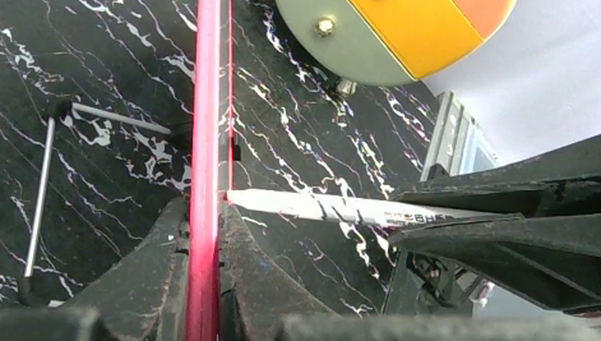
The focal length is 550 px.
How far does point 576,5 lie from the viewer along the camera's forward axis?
799 mm

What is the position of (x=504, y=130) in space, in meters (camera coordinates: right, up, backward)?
(0.324, 0.065, -0.949)

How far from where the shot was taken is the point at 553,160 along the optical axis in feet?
0.709

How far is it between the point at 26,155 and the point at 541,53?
74.7 centimetres

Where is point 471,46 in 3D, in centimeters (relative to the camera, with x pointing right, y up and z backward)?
(17.2, 12.7, -59.3)

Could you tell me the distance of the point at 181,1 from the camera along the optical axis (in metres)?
0.545

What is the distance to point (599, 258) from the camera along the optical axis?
0.723ft

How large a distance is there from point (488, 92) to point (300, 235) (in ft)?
1.688

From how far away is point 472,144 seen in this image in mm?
915

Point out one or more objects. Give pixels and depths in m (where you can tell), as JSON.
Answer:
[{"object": "marker", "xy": [317, 208]}, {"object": "thin metal rod", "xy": [42, 193], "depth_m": 0.353}]

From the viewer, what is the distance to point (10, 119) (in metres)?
0.357

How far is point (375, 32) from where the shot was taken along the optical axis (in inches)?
24.00

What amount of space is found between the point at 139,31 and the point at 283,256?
0.243 m

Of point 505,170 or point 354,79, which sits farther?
point 354,79

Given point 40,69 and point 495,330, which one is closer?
point 495,330

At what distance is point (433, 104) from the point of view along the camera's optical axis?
0.882 metres

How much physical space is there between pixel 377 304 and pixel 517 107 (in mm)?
486

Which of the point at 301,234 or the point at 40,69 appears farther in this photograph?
the point at 301,234
